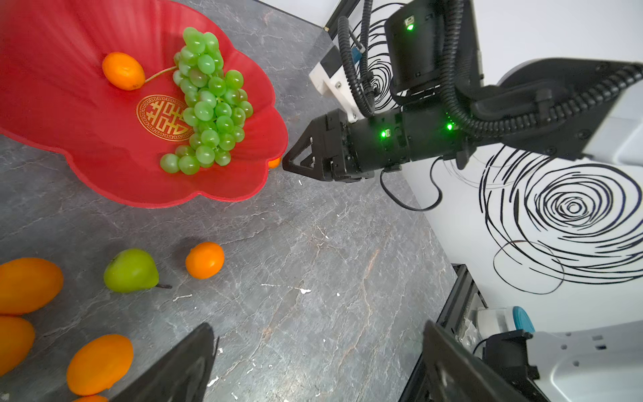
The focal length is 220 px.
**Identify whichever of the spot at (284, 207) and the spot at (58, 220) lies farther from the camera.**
the spot at (284, 207)

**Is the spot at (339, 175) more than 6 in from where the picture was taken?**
Yes

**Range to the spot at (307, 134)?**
Estimated at 10.4 in.

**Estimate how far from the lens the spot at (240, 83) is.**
I'd say 10.7 in.

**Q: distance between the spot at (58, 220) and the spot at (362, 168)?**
Roughly 10.8 in in a straight line.

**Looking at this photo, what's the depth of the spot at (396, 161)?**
It's about 9.4 in away.

